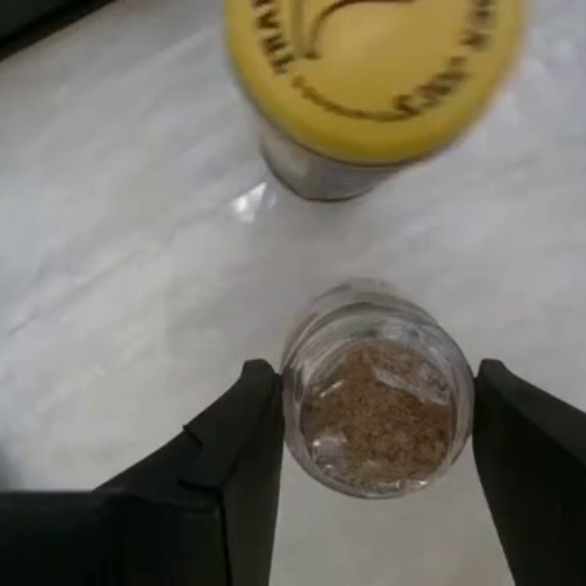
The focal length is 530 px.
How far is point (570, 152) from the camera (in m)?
0.19
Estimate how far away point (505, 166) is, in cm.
19.2
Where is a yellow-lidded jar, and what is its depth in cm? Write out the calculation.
Location: (373, 75)
Edge pixels: (251, 100), (489, 100)
Apparent size = 489 − 251 = 238 px
True size ≈ 3.8 cm
Distance from the camera = focal length × true size ÷ apparent size = 530 × 3.8 ÷ 238 = 8.5 cm
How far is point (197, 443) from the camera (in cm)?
7.0
